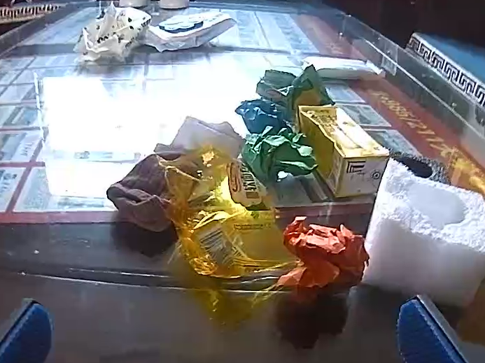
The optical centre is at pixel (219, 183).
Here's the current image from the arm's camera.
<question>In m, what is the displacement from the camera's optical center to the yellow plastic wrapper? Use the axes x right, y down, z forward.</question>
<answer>0.004, 0.035, 0.262</answer>
